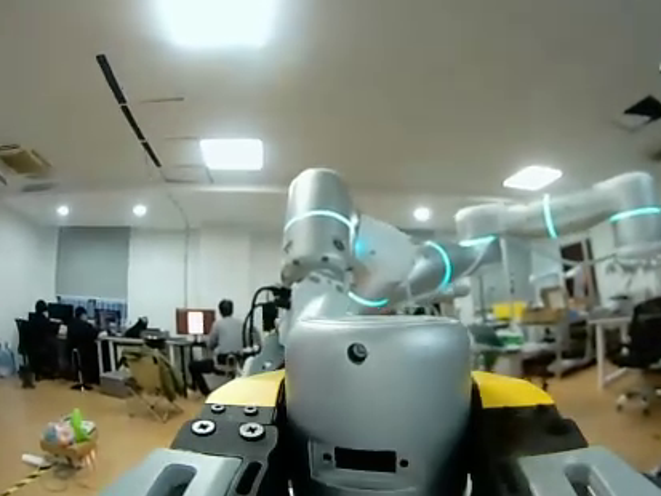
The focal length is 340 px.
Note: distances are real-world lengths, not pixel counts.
measured distance the spot at column 250, row 58 to the spot at column 322, row 72: 1.7 ft
the spot at column 250, row 58 observed depth: 6.3 ft
shallower of the spot at column 525, row 348 and the spot at column 525, row 261: The spot at column 525, row 348
farther from lens, the spot at column 196, row 322 or the spot at column 322, row 72: The spot at column 196, row 322
the spot at column 570, row 96 camera distance: 6.7 ft
camera-to-spot at column 485, row 77 distance: 6.6 ft
3D dist the spot at column 525, row 348 to the spot at column 525, row 261: 10.0 ft
